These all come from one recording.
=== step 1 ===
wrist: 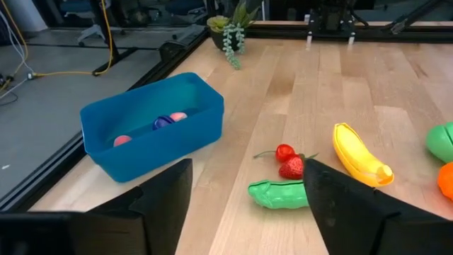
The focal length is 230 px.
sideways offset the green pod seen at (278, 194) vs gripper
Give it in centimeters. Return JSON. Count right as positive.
{"right_cm": 4.2}
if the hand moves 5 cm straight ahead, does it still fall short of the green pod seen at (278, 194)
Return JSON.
{"answer": true}
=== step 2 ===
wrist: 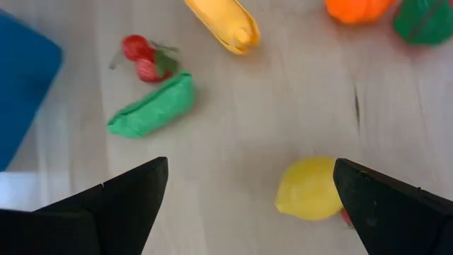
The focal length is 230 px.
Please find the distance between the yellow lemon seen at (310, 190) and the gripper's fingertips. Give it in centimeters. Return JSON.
{"answer_cm": 5.9}
